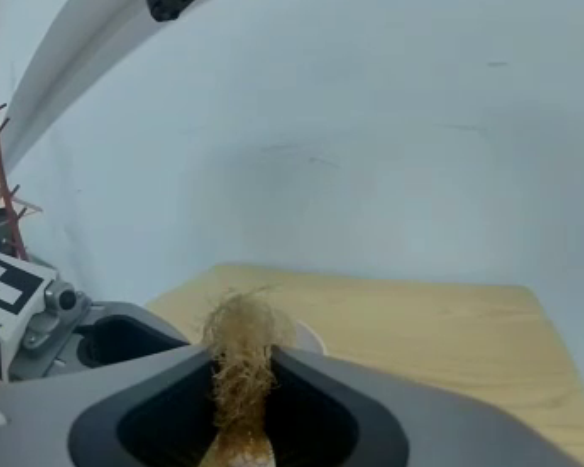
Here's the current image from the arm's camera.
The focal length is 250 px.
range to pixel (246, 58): 40.7 cm
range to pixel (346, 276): 46.7 cm
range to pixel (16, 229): 65.4 cm
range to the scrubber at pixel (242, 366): 8.6 cm
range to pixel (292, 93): 40.3 cm
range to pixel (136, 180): 62.1 cm
